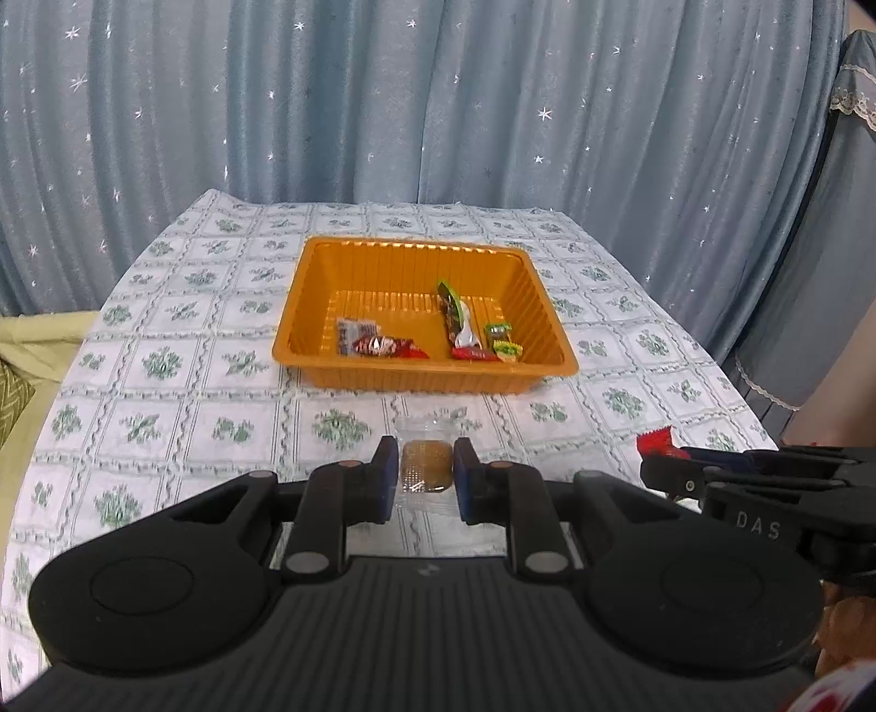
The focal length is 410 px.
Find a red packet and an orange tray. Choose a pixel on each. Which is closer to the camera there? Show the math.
Red packet: pixel (658, 441), depth ≈ 19.5 cm
Orange tray: pixel (345, 277), depth ≈ 49.4 cm
Compare the depths: 19.5 < 49.4
Closer: red packet
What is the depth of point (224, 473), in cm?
30.0
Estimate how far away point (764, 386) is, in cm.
103.9
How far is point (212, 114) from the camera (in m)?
0.607
